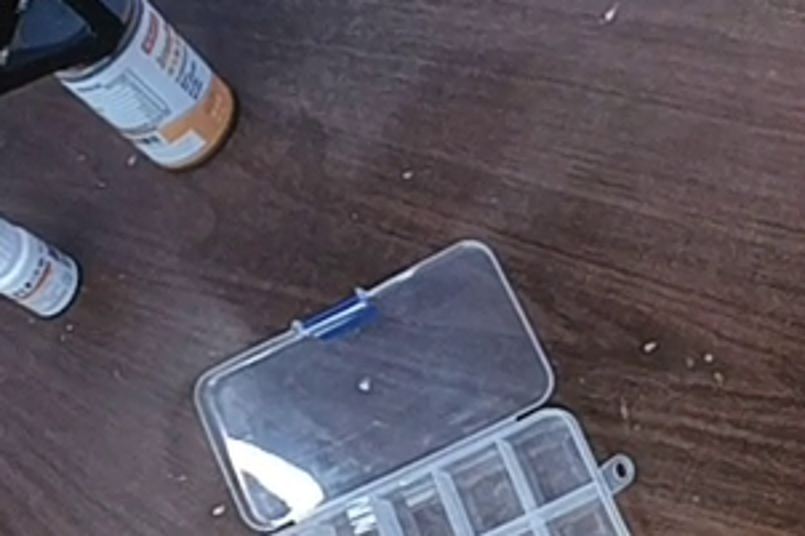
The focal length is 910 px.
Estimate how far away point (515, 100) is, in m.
0.386
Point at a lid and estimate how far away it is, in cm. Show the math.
Location: (422, 361)
Opposite edges: (219, 460), (522, 313)
Span in the image = sqrt((522 - 219)^2 + (460 - 313)^2) = 337 px
True span: about 13.1 cm
Depth = focal length * true span / span in the image = 910 * 13.1 / 337 = 35.4 cm
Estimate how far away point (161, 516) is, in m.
0.349
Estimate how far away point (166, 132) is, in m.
0.412
